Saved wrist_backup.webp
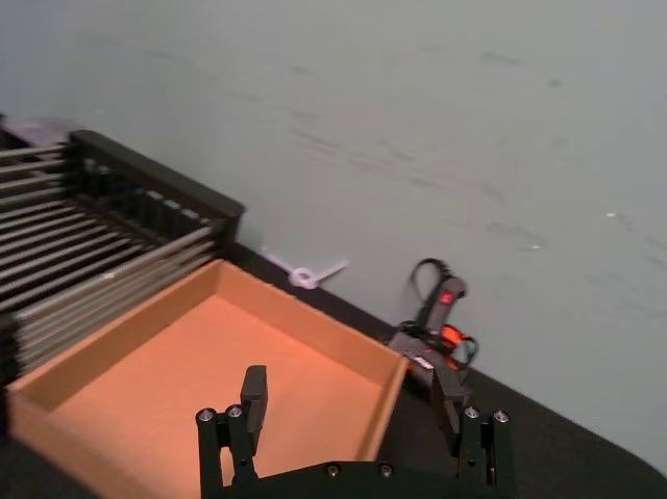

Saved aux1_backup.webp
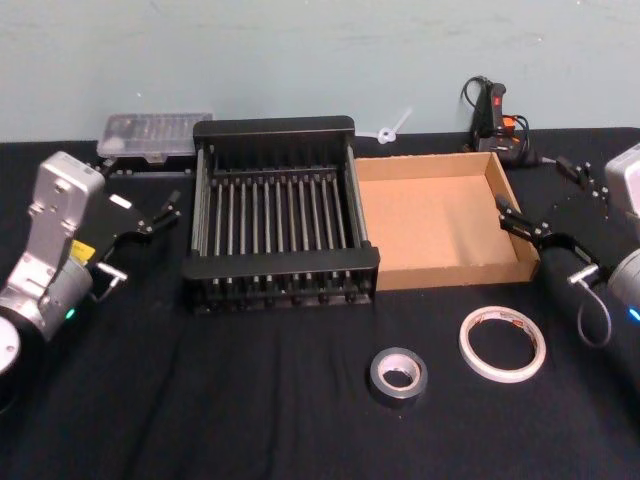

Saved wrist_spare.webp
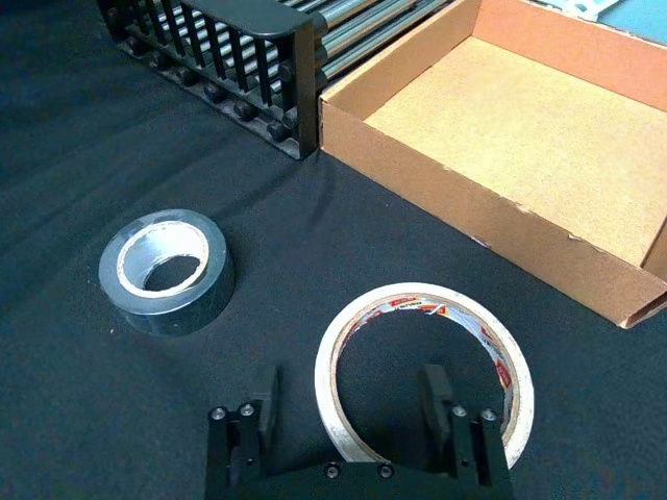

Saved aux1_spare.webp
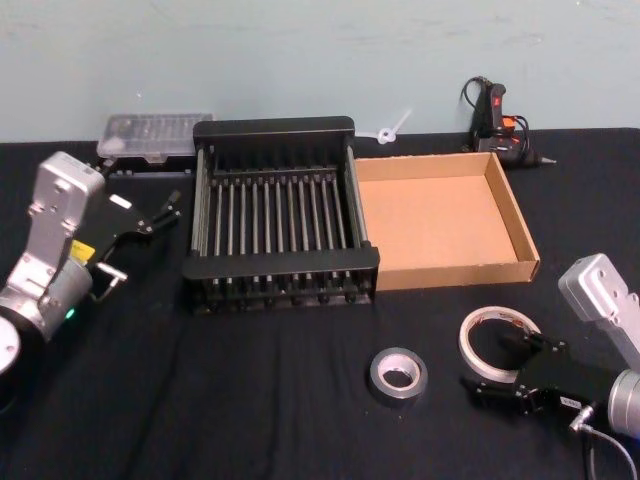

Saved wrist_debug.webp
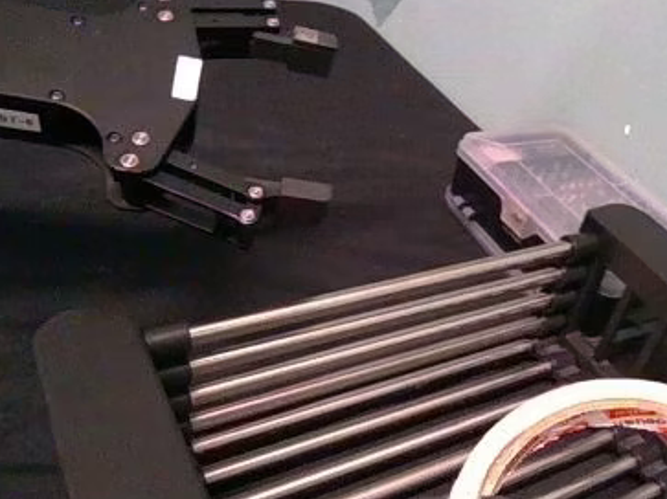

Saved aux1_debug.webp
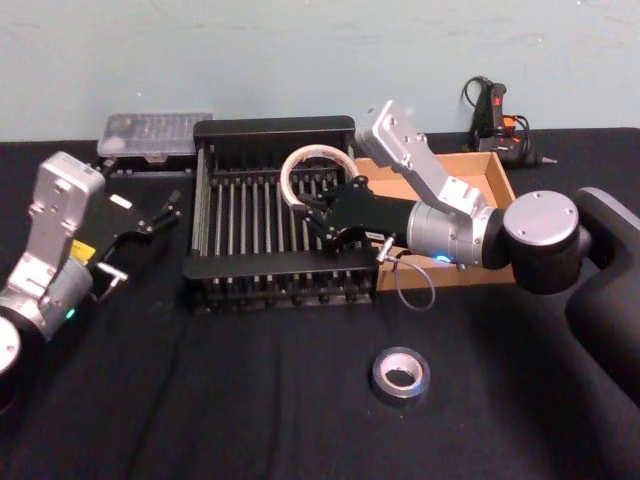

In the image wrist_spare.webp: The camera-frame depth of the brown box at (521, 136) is 28 centimeters.
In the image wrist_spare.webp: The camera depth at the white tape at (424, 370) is 17 centimeters.
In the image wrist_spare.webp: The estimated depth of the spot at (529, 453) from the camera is 16 centimeters.
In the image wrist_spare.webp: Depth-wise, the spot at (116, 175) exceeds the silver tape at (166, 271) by 4 centimeters.
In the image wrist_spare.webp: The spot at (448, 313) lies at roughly 20 centimeters from the camera.
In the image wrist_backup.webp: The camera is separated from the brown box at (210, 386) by 32 centimeters.
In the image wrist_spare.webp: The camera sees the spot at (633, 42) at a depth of 28 centimeters.
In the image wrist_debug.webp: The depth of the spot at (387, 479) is 29 centimeters.
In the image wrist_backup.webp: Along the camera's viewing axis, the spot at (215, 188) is 49 centimeters out.
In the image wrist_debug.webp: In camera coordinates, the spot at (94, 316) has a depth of 24 centimeters.
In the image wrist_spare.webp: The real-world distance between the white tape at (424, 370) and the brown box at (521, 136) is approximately 19 centimeters.
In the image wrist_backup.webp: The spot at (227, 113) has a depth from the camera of 45 centimeters.
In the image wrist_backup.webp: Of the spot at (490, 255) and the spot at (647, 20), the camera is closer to the spot at (647, 20).
